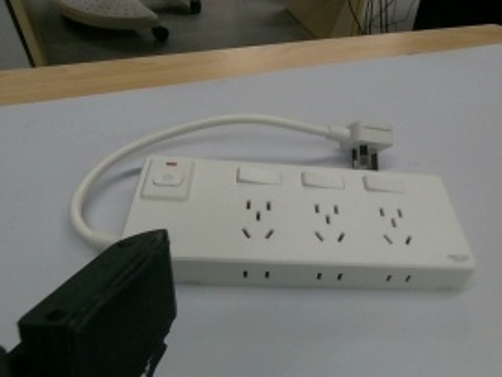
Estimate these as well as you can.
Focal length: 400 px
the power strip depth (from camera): 24.5cm
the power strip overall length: 21.1cm
